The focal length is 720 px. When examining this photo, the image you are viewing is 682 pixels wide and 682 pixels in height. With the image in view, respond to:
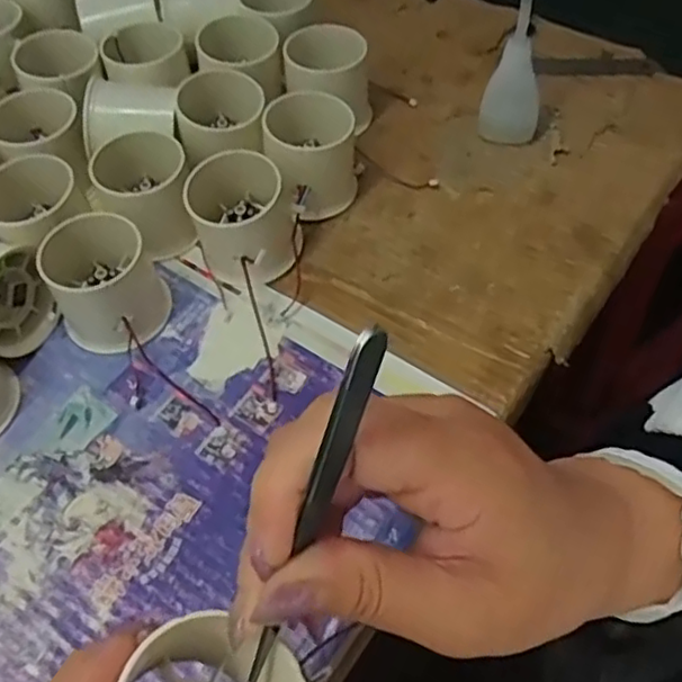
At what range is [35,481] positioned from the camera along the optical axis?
1.103 feet

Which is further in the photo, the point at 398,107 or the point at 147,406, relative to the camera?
the point at 398,107

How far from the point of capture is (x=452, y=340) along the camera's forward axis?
366 millimetres

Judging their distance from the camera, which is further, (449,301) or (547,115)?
(547,115)

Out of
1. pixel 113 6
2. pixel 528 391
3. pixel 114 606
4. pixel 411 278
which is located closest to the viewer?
pixel 114 606

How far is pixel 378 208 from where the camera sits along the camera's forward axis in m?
0.424

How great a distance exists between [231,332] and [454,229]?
13.9 cm

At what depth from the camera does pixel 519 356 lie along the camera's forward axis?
358mm

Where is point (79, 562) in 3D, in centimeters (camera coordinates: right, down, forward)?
(-11.4, 9.6, 31.2)

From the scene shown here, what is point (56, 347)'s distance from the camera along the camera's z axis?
0.379 m

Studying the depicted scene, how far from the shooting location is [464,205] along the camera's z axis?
42.2 centimetres

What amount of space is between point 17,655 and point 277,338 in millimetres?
182

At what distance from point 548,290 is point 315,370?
0.130 metres

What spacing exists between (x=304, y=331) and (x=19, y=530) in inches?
6.41

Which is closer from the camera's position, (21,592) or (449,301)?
(21,592)

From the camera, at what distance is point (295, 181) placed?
1.314ft

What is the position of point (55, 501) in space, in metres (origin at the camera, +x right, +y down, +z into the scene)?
(-0.131, 0.074, 0.329)

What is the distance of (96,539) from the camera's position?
318 mm

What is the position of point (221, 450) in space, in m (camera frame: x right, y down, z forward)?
(-0.057, 0.052, 0.340)

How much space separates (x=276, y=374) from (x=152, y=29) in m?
0.248

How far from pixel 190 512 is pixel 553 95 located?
1.142 feet

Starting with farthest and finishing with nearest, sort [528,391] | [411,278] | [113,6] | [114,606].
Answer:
[113,6] → [411,278] → [528,391] → [114,606]

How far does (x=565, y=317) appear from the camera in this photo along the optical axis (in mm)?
370
